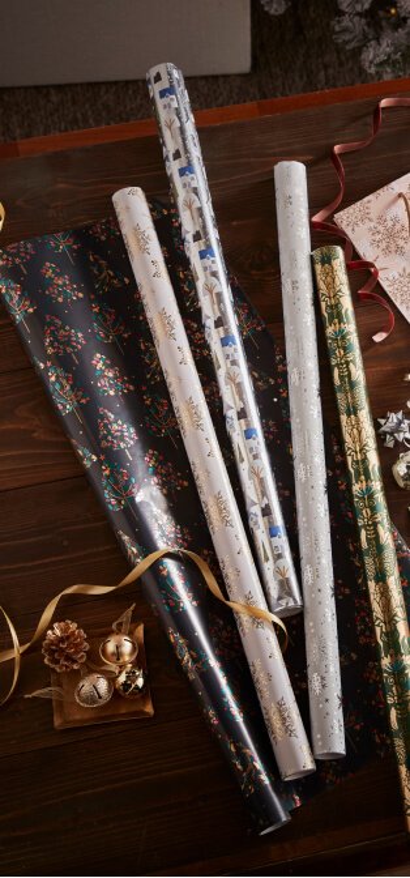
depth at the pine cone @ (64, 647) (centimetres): 162
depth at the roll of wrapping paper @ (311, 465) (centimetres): 167
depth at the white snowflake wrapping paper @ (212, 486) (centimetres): 165
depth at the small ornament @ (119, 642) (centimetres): 163
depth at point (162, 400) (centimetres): 173
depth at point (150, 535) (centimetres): 166
